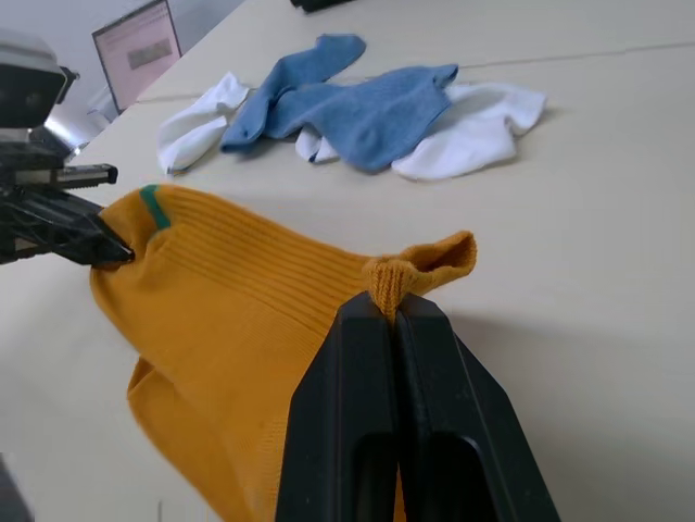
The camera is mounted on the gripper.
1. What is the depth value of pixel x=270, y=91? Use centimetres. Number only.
38.7
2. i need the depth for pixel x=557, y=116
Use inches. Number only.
9.8
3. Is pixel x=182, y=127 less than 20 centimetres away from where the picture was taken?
no
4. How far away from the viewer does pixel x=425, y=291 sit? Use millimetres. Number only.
93
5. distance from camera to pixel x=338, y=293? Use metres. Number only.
0.137
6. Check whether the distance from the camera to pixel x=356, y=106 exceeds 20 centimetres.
yes
